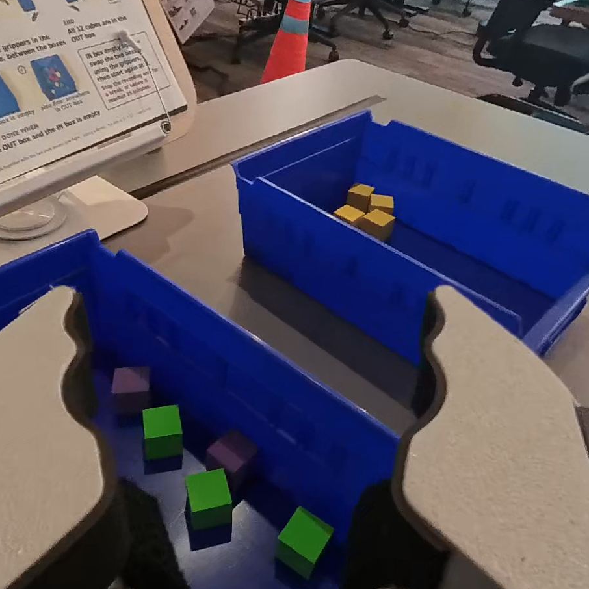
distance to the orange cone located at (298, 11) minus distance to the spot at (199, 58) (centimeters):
-103.4
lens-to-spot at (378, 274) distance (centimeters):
42.1
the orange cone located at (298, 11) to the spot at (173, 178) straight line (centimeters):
183.6
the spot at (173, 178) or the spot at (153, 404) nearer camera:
spot at (153, 404)
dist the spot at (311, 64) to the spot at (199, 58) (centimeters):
68.5
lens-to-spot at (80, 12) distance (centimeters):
46.0
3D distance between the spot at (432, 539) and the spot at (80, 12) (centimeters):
52.4
